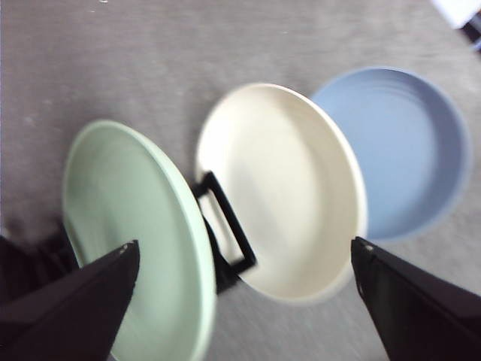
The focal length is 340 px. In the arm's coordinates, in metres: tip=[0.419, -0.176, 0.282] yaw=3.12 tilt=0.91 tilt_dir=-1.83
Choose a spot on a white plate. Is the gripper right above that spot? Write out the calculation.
White plate: pixel (281, 189)
Going straight down, the gripper lands at: (196, 311)
Error right in the picture ~ 0.082 m
Error up in the picture ~ 0.123 m
Picture right, in the arm's axes = (cos(yaw), sin(yaw)) = (cos(3.12), sin(3.12)) = (-1.000, 0.022)
Picture up, in the arm's axes = (-sin(yaw), cos(yaw)) = (-0.022, -1.000)
Move = error right * picture right + error up * picture up = 0.082 * (-1.000, 0.022) + 0.123 * (-0.022, -1.000) = (-0.085, -0.121) m
Target = tip + move = (0.419, -0.176) + (-0.085, -0.121) = (0.334, -0.297) m
Distance to move = sqrt((-0.085)**2 + (-0.121)**2) = 0.148 m
Lined up (within 0.02 m)? 0.148 >= 0.02, so no
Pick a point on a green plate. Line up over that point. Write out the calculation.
Green plate: pixel (139, 195)
Going straight down, the gripper lands at: (196, 311)
Error right in the picture ~ -0.047 m
Error up in the picture ~ 0.087 m
Picture right, in the arm's axes = (cos(yaw), sin(yaw)) = (cos(3.12), sin(3.12)) = (-1.000, 0.022)
Picture up, in the arm's axes = (-sin(yaw), cos(yaw)) = (-0.022, -1.000)
Move = error right * picture right + error up * picture up = -0.047 * (-1.000, 0.022) + 0.087 * (-0.022, -1.000) = (0.045, -0.088) m
Target = tip + move = (0.419, -0.176) + (0.045, -0.088) = (0.464, -0.264) m
Distance to move = sqrt(0.045**2 + (-0.088)**2) = 0.099 m
Lined up before moving (within 0.02 m)? 0.099 >= 0.02, so no
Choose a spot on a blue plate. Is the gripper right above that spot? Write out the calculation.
Blue plate: pixel (403, 150)
Going straight down, the gripper lands at: (196, 311)
Error right in the picture ~ 0.230 m
Error up in the picture ~ 0.188 m
Picture right, in the arm's axes = (cos(yaw), sin(yaw)) = (cos(3.12), sin(3.12)) = (-1.000, 0.022)
Picture up, in the arm's axes = (-sin(yaw), cos(yaw)) = (-0.022, -1.000)
Move = error right * picture right + error up * picture up = 0.230 * (-1.000, 0.022) + 0.188 * (-0.022, -1.000) = (-0.234, -0.183) m
Target = tip + move = (0.419, -0.176) + (-0.234, -0.183) = (0.185, -0.359) m
Distance to move = sqrt((-0.234)**2 + (-0.183)**2) = 0.297 m
Lined up (within 0.02 m)? 0.297 >= 0.02, so no
